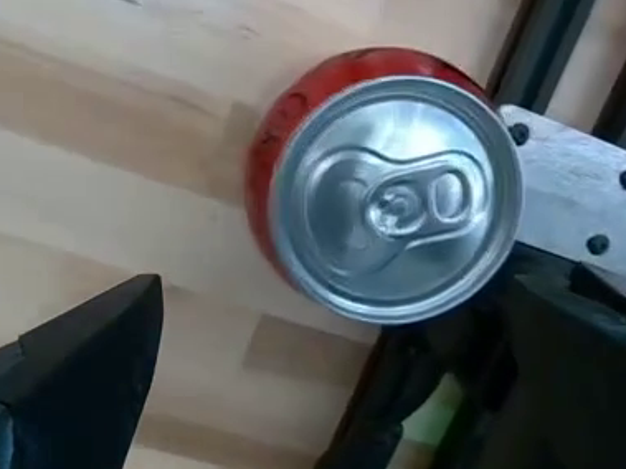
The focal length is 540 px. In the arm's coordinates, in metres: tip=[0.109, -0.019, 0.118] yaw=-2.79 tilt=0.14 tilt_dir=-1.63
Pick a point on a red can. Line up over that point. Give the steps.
Red can: at (388, 184)
Spot straight below the gripper: (330, 286)
Offset right in the image ≈ 0.012 m
Offset up in the image ≈ 0.023 m
Image right, in the arm's axes = (cos(yaw), sin(yaw)) = (cos(-2.79), sin(-2.79)) = (-0.939, -0.344)
Image up, in the arm's axes = (-sin(yaw), cos(yaw)) = (0.344, -0.939)
Move = offset right × image right + offset up × image up = 0.012 × (-0.939, -0.344) + 0.023 × (0.344, -0.939) = (-0.003, -0.026) m
Goal = tip + move = (0.109, -0.019) + (-0.003, -0.026) = (0.106, -0.045) m
Length of the move = √((-0.003)² + (-0.026)²) = 0.026 m
Lined up before the move (within 0.02 m)? 0.026 ≥ 0.02, so no
